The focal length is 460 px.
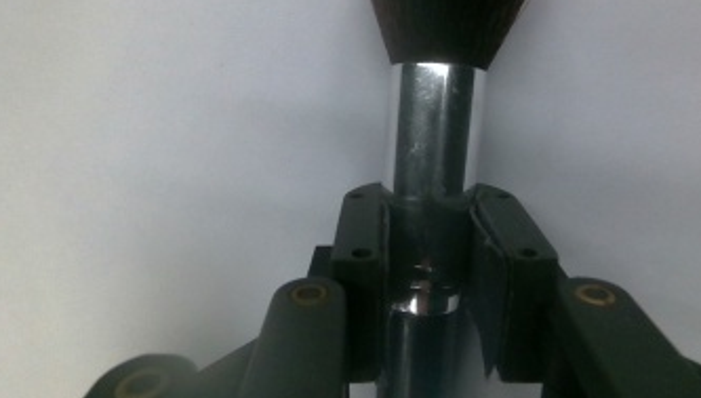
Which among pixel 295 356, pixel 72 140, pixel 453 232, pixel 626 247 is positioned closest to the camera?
pixel 295 356

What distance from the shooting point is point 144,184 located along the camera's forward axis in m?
0.123

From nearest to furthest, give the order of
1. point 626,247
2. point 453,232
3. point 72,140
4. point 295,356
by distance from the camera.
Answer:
point 295,356
point 453,232
point 626,247
point 72,140

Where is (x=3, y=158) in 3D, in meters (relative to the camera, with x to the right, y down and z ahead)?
(-0.093, -0.011, 0.130)

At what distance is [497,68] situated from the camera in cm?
10.3

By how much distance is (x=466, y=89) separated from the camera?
0.077 metres

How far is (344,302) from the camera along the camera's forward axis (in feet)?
0.218

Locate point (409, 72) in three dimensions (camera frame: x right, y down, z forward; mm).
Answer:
(10, -22, 77)

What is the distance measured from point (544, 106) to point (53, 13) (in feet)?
0.410

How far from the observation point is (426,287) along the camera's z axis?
0.272 feet

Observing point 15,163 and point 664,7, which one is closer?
point 664,7

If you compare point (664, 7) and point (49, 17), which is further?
point (49, 17)

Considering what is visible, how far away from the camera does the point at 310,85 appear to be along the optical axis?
0.367 feet

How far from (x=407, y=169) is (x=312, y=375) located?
40mm

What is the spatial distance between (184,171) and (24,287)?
0.059 meters

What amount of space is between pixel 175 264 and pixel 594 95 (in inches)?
4.43

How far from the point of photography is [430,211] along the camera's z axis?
8.0 cm

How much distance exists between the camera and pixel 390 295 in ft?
0.278

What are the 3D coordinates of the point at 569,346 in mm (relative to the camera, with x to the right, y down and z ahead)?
(29, 20, 59)

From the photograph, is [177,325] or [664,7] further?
[177,325]

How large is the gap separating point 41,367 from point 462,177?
13.2 cm

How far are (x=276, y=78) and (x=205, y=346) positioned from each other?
0.073 m

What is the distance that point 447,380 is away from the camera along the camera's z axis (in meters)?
0.087
